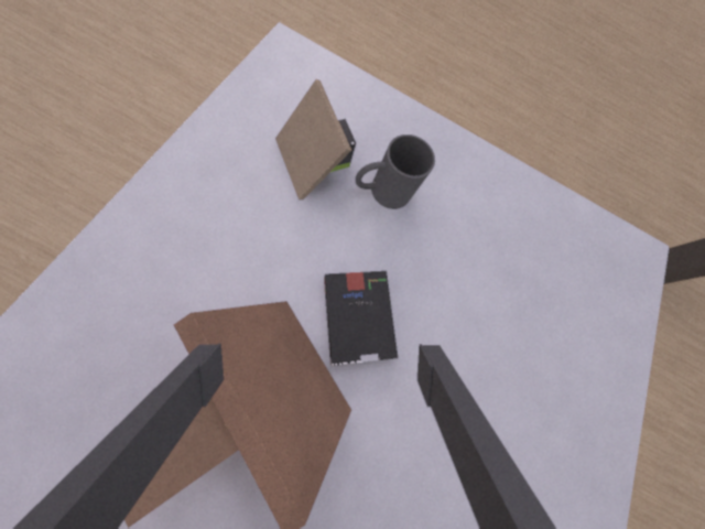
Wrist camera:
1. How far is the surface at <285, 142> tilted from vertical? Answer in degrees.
32 degrees
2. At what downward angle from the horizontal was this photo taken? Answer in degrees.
71 degrees
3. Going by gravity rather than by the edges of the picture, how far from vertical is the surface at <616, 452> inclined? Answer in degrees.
90 degrees
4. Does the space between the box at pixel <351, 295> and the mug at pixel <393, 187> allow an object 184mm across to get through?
nope
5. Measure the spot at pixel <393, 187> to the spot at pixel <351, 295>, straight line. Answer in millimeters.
164mm
